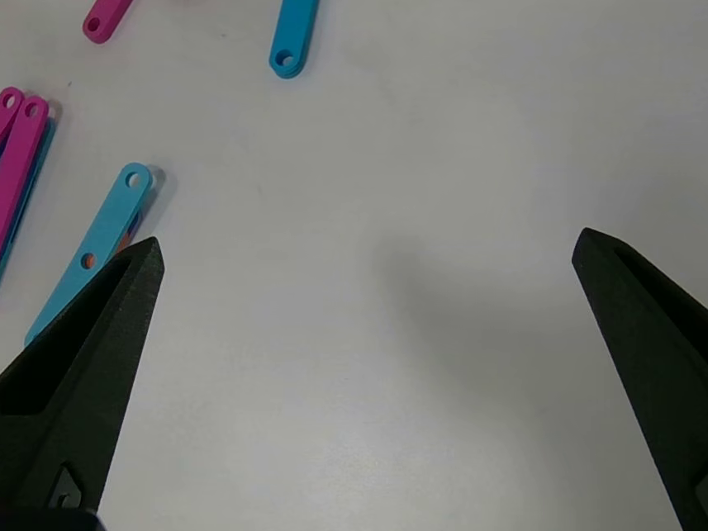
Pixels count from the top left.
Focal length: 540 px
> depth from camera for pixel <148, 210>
11.5 in
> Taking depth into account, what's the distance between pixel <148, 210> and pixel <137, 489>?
5.7 in
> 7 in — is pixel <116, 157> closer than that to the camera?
No
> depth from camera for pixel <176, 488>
10.1 in
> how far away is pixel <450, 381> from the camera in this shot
9.4 in
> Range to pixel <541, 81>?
10.2 in
